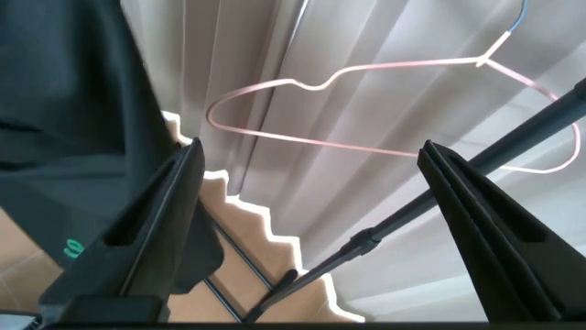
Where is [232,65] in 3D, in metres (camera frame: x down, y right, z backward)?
(-0.282, -0.168, -0.831)

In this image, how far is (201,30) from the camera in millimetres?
809

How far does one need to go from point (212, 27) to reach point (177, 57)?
23.6cm

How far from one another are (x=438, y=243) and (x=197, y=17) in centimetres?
81.9

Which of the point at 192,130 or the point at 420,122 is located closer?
the point at 420,122

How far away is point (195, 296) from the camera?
1.064m

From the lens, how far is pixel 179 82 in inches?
41.09

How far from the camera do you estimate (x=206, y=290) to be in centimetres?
108.9

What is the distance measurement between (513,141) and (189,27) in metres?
0.834

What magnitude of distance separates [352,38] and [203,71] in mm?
538

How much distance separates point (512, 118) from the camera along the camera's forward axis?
1.462ft

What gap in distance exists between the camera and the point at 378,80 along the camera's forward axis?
560mm

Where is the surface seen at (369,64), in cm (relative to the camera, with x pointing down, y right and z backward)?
(-19.1, 14.8, -55.8)

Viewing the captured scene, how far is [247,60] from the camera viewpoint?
30.69 inches

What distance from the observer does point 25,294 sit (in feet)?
3.332

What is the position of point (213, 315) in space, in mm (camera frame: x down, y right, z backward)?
(540, -279, -1053)

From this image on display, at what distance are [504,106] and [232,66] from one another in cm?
65.8

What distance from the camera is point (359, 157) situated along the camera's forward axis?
706mm

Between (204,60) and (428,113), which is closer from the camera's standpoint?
(428,113)

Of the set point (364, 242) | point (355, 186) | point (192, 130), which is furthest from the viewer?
point (192, 130)

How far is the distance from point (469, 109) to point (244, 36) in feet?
1.748

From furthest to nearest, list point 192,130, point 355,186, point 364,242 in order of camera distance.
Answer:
point 192,130 > point 355,186 > point 364,242

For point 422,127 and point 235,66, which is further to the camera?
point 235,66
